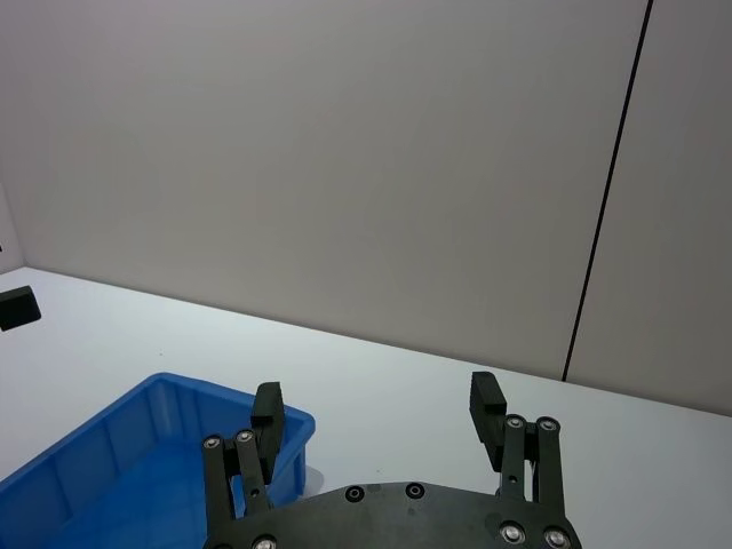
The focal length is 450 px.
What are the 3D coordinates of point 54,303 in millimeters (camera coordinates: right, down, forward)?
(-499, 46, 719)

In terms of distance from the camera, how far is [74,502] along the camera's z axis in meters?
0.363

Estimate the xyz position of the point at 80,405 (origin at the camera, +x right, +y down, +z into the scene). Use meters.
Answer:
(-0.319, 0.147, 0.502)

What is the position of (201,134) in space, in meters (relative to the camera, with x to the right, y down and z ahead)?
(-0.227, -0.197, 0.628)

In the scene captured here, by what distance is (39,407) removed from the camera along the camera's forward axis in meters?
0.497

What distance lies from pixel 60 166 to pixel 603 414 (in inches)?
34.70

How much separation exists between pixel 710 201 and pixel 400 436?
1.279ft

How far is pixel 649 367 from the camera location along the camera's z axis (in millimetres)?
520

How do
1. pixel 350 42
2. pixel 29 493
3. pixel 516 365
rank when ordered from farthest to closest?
pixel 516 365 > pixel 350 42 > pixel 29 493

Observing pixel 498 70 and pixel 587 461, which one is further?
pixel 498 70

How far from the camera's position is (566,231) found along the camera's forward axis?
19.77 inches

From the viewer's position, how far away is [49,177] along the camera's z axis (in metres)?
0.764

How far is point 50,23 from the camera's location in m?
0.650

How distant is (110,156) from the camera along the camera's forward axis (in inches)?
27.47

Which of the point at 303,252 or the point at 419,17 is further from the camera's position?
the point at 303,252

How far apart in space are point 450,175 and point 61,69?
1.986 ft

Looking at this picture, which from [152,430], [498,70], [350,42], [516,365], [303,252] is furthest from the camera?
[303,252]

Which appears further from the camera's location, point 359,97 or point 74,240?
point 74,240

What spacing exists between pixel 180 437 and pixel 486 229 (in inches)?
15.90

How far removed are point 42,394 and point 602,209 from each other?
66.7cm

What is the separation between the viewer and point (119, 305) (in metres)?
0.716

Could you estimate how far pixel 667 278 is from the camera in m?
0.480

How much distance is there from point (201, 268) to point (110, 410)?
35.0 cm
